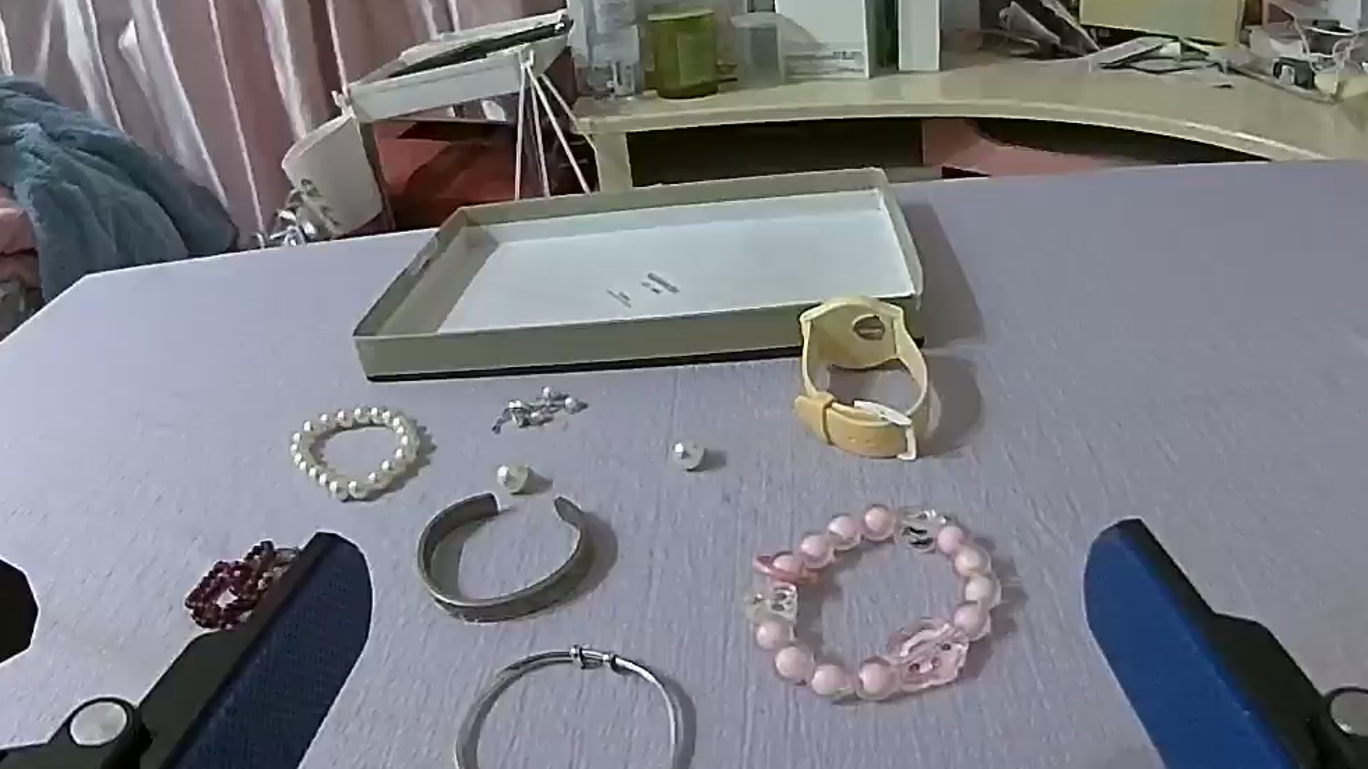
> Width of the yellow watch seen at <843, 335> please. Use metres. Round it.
0.06
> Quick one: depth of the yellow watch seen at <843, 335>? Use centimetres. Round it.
39
